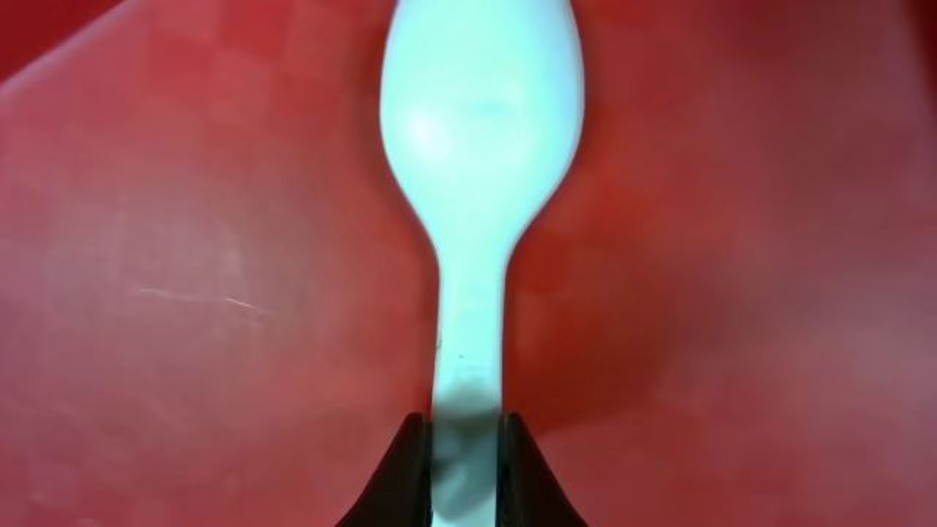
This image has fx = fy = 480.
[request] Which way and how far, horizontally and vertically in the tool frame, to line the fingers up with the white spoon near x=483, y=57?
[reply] Right 0.3 cm; up 6.9 cm
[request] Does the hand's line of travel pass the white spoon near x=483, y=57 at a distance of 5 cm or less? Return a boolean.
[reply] False
